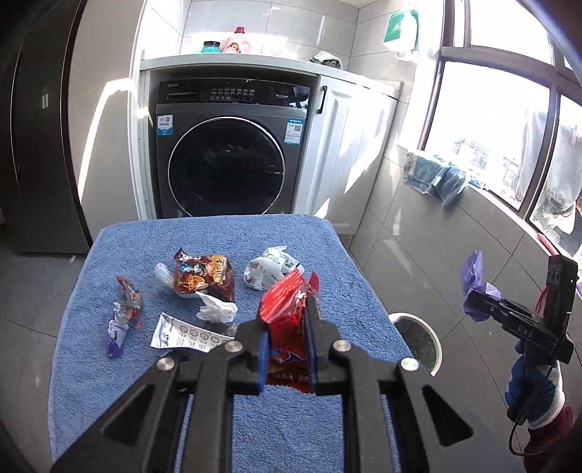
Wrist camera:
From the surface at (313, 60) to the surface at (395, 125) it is 68.0 cm.
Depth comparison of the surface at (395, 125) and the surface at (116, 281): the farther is the surface at (395, 125).
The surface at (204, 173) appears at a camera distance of 81.5 cm.
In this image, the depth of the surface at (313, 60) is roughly 101.1 cm.
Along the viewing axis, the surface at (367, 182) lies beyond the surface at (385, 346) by 74.9 cm.
